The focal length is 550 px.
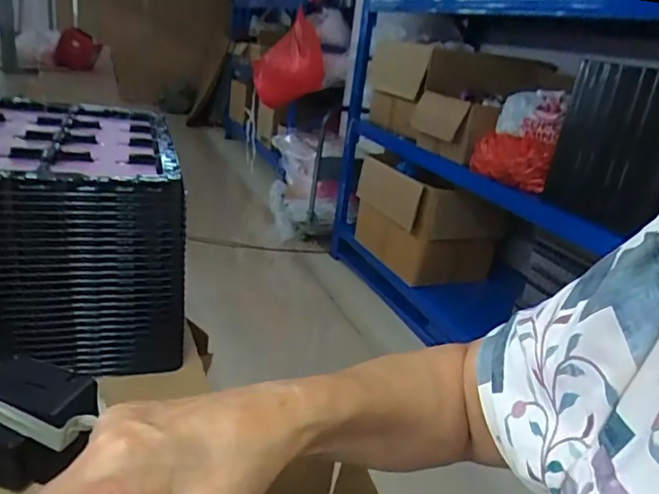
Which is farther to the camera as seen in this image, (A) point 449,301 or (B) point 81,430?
(A) point 449,301

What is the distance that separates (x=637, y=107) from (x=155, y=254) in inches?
43.88

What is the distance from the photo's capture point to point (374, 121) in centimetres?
220.4

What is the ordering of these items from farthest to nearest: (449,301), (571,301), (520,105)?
(449,301) → (520,105) → (571,301)

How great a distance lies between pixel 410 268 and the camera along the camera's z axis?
1.901 m

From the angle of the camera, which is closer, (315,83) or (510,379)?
(510,379)

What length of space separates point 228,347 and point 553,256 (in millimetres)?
1226

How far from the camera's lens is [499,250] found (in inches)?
73.57

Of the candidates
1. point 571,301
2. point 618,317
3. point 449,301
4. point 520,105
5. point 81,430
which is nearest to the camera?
point 618,317

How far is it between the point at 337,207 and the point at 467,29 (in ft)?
3.092

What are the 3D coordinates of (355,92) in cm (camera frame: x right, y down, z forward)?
(10.3, -59.9, 211.8)

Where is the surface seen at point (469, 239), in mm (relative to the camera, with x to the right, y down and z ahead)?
(475, -27, 1854)

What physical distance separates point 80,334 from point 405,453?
0.313m

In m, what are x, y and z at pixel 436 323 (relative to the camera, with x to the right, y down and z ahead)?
(0.359, 0.257, 1.832)

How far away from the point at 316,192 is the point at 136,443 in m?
2.245

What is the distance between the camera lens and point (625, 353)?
0.247 meters

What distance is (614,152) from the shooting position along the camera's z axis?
123.7cm

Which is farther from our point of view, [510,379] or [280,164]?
[280,164]

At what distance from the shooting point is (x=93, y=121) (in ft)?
2.255

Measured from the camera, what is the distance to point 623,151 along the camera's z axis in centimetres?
121.9

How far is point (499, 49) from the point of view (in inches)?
76.36

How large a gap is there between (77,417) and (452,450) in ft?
0.889

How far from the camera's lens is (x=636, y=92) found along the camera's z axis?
3.841ft
